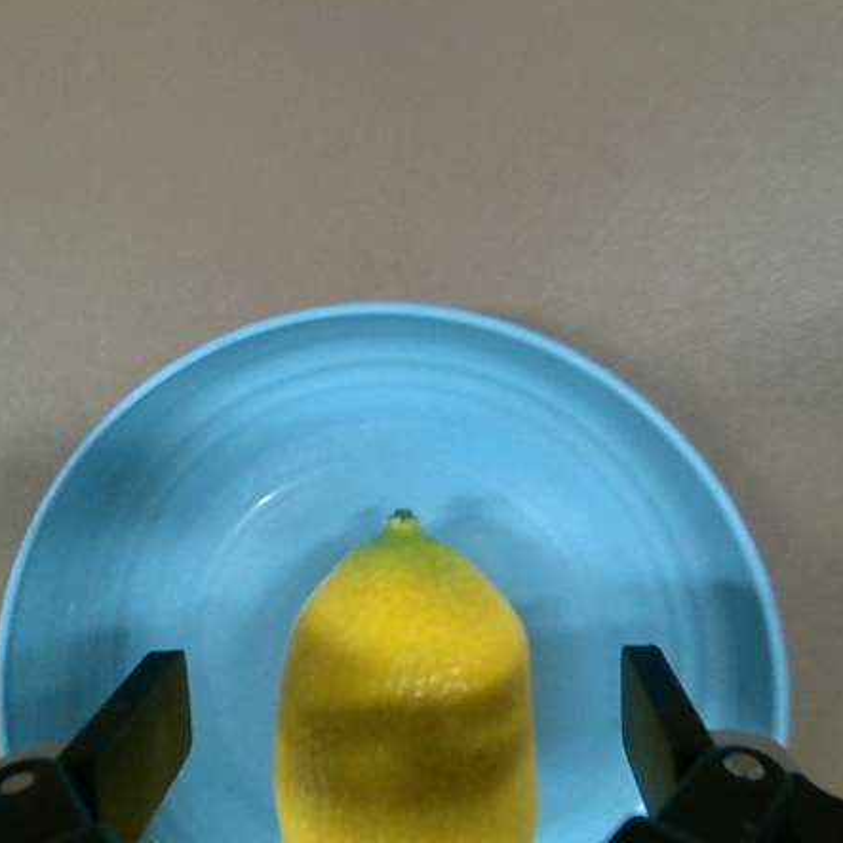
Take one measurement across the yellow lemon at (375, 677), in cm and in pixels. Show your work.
True size: about 5.5 cm
Endpoints: (282, 677), (531, 677)
Size in the image = 531 - 282 = 249 px
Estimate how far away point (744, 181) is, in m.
0.20
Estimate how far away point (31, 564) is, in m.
0.18
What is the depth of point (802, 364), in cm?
20.1
